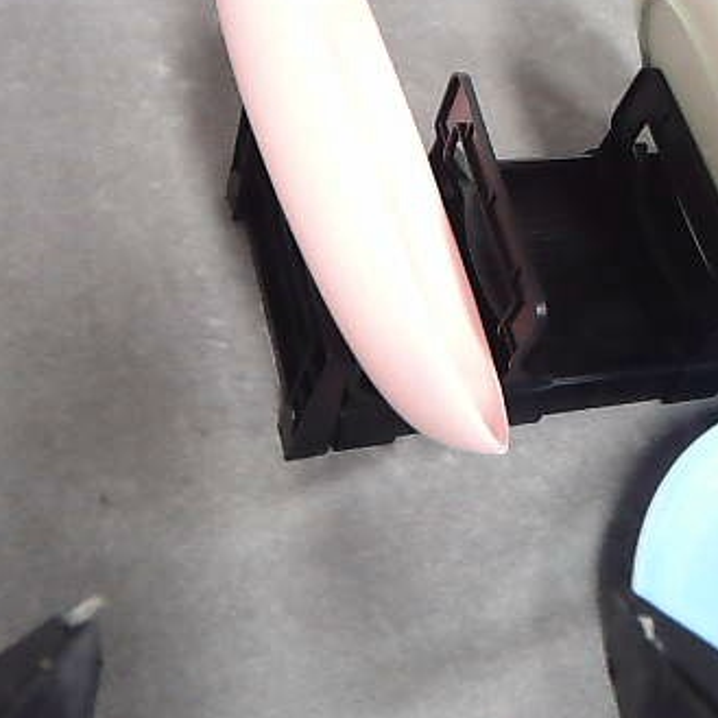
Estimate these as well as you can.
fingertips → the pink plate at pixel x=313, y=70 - 0.154 m.
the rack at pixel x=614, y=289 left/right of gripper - Right.
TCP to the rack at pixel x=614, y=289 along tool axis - 0.304 m.
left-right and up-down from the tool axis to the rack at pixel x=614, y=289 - 0.108 m right, 0.036 m down.
